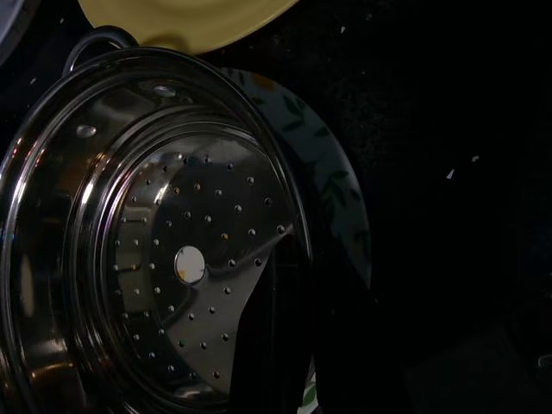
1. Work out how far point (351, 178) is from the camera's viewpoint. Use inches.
6.2 inches
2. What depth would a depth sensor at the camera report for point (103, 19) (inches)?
9.1 inches
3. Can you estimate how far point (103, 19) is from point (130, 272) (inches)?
6.6 inches
